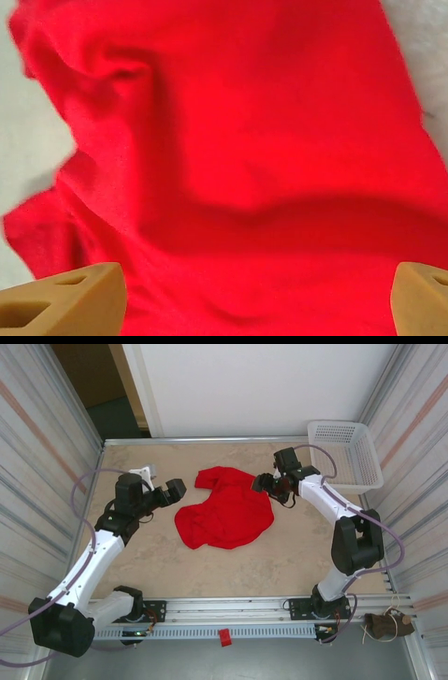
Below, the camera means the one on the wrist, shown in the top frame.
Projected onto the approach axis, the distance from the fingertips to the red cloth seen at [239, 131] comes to 0.085 m.
